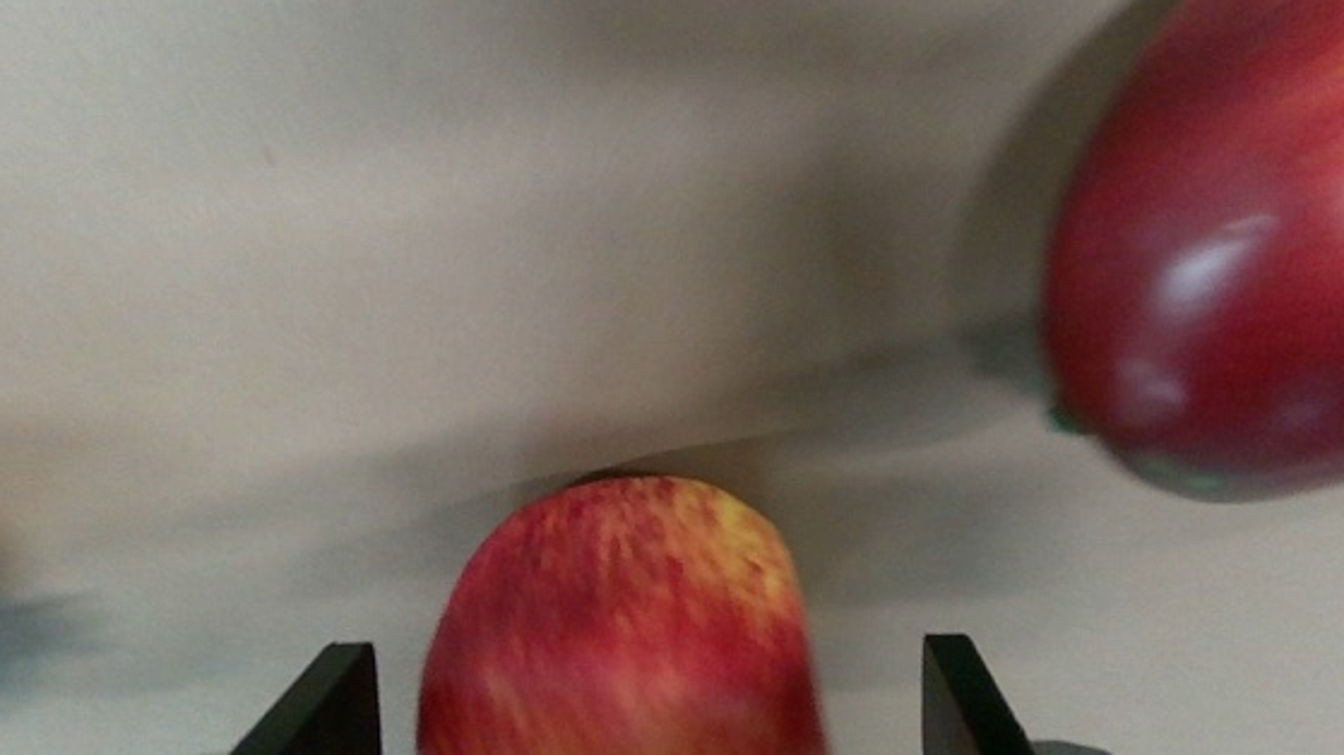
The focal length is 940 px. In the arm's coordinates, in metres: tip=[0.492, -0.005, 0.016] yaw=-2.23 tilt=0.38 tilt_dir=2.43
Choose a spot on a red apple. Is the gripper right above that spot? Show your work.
Red apple: at (619, 700)
Spot straight below the gripper: (664, 560)
Gap right in the picture ≈ -0.001 m
Gap up in the picture ≈ 0.023 m (measured in the arm's xy plane; from this camera angle, the point appears below the landing spot)
Picture right, in the arm's axes = (cos(yaw), sin(yaw)) = (cos(-2.23), sin(-2.23)) = (-0.612, -0.790)
Picture up, in the arm's axes = (-sin(yaw), cos(yaw)) = (0.790, -0.612)
Move = gap right × picture right + gap up × picture up = -0.001 × (-0.612, -0.790) + 0.023 × (0.790, -0.612) = (0.019, -0.013) m
Target = tip + move = (0.492, -0.005) + (0.019, -0.013) = (0.511, -0.018) m
Length of the move = √(0.019² + (-0.013)²) = 0.023 m
Lined up (within 0.02 m)? 0.023 ≥ 0.02, so no
